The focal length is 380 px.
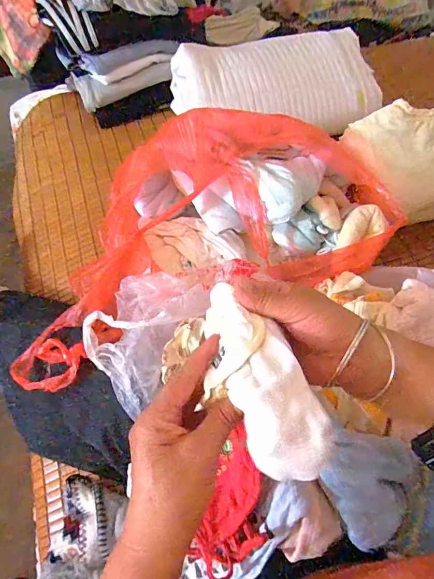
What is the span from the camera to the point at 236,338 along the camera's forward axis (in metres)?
0.288

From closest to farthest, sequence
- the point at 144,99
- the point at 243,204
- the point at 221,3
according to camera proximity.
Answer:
the point at 243,204, the point at 144,99, the point at 221,3

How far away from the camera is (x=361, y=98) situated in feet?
2.627

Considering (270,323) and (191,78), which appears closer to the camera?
(270,323)

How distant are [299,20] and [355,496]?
147.7 cm

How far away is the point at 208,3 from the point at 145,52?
64.1 centimetres

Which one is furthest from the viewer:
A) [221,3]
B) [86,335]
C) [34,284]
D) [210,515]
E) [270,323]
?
[221,3]

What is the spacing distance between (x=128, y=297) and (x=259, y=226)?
203 millimetres

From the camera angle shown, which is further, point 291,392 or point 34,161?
point 34,161

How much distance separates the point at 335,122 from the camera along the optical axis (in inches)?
31.53

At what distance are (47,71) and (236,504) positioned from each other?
3.745 ft

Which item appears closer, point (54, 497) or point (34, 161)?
point (54, 497)

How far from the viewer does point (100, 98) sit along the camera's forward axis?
32.70 inches

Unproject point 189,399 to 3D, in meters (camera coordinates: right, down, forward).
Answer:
(-0.021, 0.082, 0.280)

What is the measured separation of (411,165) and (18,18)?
0.988 m

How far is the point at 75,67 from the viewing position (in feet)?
2.709

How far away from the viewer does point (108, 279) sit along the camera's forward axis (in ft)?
1.794

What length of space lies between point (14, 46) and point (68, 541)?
112.0 centimetres

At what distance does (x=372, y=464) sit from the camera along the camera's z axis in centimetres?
34.3

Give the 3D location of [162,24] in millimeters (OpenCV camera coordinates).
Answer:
(-116, -567, 804)

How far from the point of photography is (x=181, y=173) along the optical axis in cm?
55.0

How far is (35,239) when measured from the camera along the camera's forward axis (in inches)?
30.59

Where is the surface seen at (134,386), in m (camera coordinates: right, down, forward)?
(-0.093, 0.109, 0.424)
